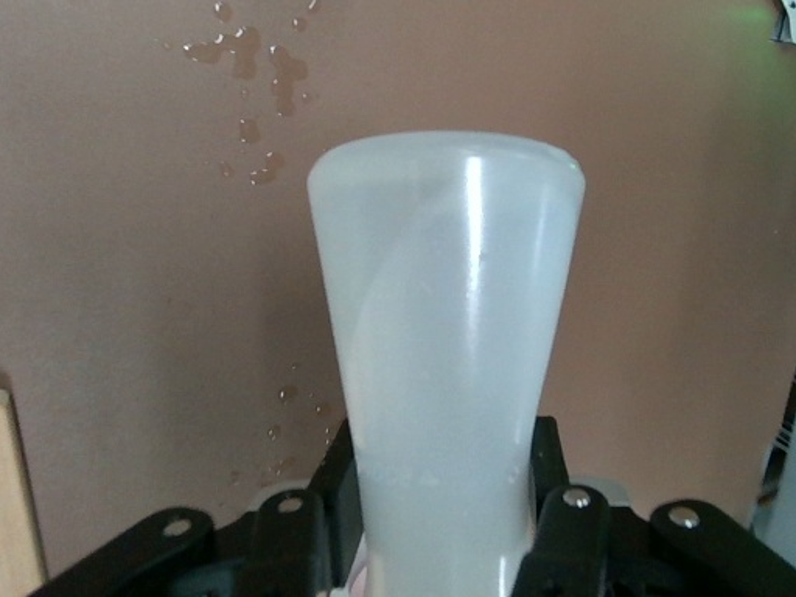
(1) What distance along the pointing axis separates the jaws from the cutting board at [13, 535]? Answer in m.
Solution: Something like 0.148 m.
(2) Which way and how far, horizontally and vertically, to line the fingers up with the cutting board at [13, 535]? Answer in m.
Solution: 0.245 m left and 0.125 m down to line up with the cutting board at [13, 535].
(3) distance gripper fingertips→the cup at [445, 227]? Answer in m.
Solution: Approximately 0.078 m.
